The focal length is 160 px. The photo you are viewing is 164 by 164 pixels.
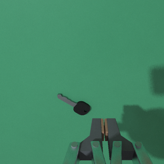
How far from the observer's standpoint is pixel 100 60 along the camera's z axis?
0.186 metres

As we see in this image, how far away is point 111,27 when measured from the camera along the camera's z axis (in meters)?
0.166

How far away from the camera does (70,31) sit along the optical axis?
17.1 cm

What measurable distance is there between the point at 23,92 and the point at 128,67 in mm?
142

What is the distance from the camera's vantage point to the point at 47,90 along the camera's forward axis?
21.3 centimetres

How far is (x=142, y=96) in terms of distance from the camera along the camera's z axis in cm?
21.0

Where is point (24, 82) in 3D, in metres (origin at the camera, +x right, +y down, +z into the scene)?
(-0.073, 0.001, 0.209)

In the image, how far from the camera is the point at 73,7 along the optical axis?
15.9cm

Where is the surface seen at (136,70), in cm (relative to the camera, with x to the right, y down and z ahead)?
(6.8, -1.5, 19.0)

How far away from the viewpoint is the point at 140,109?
22.1 cm

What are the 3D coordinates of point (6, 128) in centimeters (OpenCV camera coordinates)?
(-11.7, 7.3, 25.4)

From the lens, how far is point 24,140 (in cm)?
26.8

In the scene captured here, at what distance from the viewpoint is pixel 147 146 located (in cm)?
26.3
